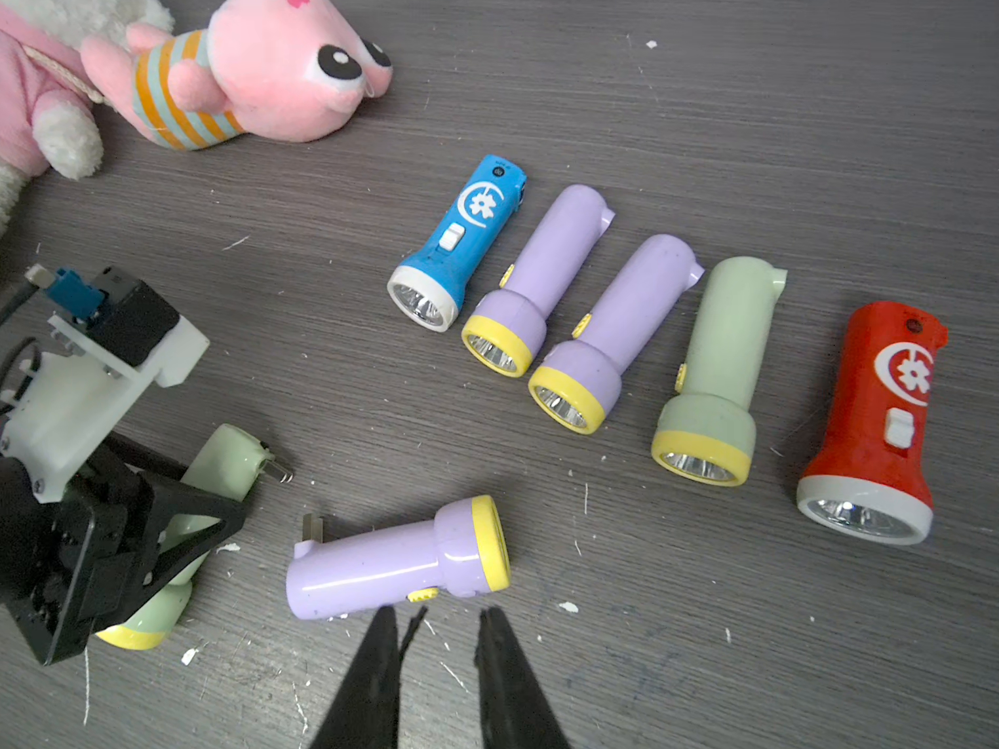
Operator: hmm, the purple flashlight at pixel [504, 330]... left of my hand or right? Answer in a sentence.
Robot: With respect to the fingers, the purple flashlight at pixel [504, 330] is located on the right.
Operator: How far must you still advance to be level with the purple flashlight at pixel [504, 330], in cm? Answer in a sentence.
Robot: Ignoring sideways offset, the purple flashlight at pixel [504, 330] is ahead of the fingertips along the approach axis by 16.9 cm.
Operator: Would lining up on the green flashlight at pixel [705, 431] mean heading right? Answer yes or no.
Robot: yes
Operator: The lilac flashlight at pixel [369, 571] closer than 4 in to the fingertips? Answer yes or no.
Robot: no
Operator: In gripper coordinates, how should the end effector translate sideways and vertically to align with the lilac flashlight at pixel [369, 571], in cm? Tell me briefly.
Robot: Move 4.3 cm to the left and 10.1 cm down.
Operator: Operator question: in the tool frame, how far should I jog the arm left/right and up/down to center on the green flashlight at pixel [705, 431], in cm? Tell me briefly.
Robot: Go 12.6 cm to the right and 3.3 cm down.
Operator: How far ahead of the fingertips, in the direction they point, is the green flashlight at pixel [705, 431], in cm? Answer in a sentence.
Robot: The axial distance from the jaws to the green flashlight at pixel [705, 431] is 12.3 cm.
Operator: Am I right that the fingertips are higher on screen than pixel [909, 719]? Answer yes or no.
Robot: Yes.
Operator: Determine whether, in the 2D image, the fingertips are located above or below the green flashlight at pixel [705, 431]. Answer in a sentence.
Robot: In the 2D image, the fingertips are below the green flashlight at pixel [705, 431].
